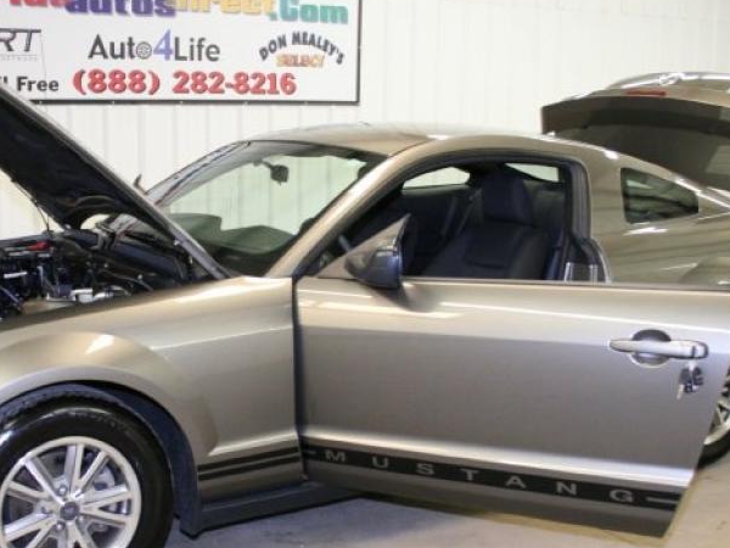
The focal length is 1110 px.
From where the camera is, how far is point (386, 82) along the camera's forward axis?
10259mm

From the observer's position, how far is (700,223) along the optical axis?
5.17 m

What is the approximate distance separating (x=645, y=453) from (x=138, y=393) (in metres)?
1.55

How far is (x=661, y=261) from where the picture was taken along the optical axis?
194 inches

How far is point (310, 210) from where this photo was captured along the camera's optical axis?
3.91 meters

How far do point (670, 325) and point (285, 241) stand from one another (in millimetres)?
1266

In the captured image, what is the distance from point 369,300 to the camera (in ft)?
11.6

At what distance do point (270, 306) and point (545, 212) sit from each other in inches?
62.2

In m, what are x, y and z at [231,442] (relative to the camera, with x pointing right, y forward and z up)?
(-0.42, 3.48, -0.54)

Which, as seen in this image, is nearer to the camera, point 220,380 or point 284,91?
point 220,380

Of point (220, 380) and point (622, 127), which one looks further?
point (622, 127)

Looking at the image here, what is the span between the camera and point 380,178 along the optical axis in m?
3.86

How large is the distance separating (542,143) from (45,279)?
6.58 ft

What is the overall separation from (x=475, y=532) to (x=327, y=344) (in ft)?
3.58

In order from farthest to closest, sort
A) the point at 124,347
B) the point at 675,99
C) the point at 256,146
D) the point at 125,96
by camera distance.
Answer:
1. the point at 125,96
2. the point at 675,99
3. the point at 256,146
4. the point at 124,347

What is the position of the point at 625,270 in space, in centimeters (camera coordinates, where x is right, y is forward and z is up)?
(110, 481, 1)

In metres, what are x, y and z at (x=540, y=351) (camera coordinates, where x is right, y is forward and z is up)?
(0.53, 3.43, -0.24)

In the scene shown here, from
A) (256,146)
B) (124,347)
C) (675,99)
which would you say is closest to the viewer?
(124,347)

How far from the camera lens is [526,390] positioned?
345cm

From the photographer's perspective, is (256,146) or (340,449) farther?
(256,146)

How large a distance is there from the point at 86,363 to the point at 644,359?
1661 mm

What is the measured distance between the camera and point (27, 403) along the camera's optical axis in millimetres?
3138

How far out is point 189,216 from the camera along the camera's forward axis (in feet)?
14.1
